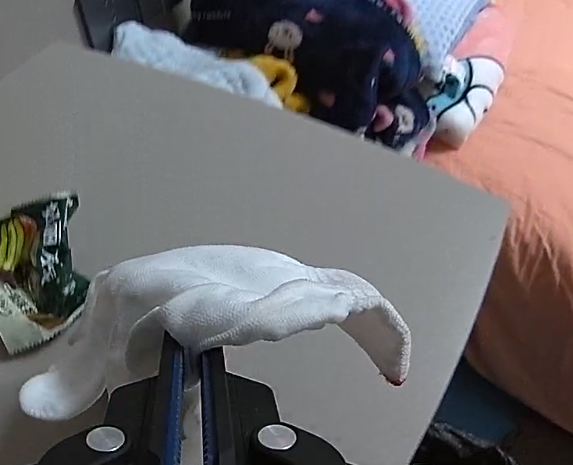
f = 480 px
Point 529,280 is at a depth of 71.5cm.
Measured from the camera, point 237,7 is 55.7cm away.
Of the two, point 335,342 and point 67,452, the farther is point 335,342.
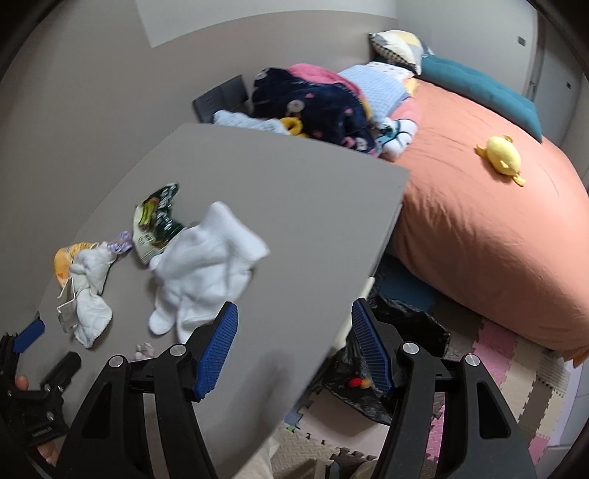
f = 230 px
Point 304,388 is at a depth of 15.8cm.
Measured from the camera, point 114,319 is 20.5cm away.
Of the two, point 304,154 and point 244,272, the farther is point 304,154.
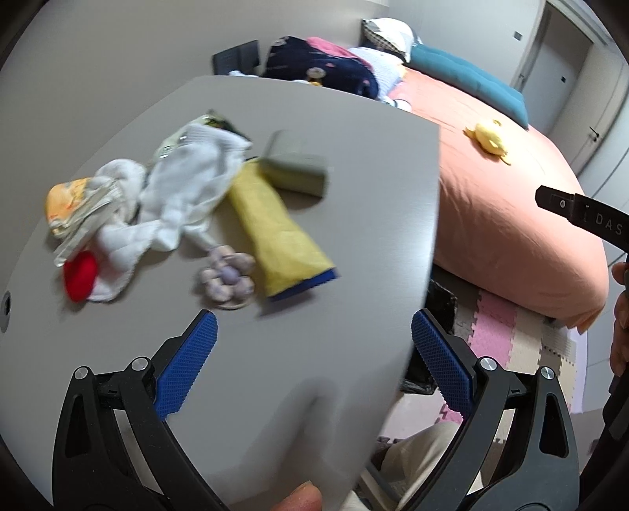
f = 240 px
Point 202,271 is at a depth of 17.4cm.
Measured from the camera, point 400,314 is 17.0cm away.
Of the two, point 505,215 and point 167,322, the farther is point 505,215.
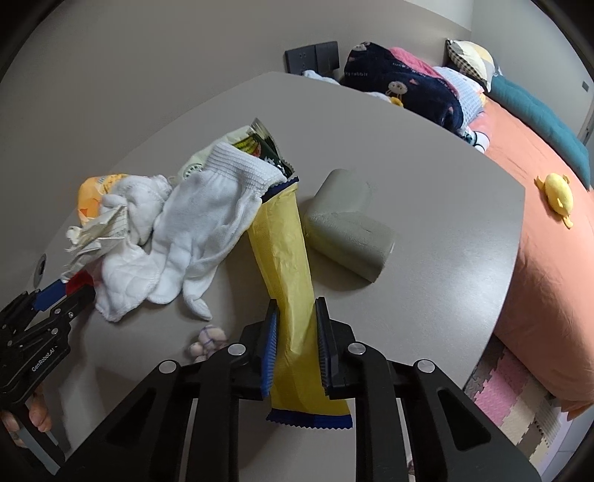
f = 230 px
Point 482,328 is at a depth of 12.2cm.
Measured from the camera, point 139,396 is 4.9cm away.
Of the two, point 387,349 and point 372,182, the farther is point 372,182.
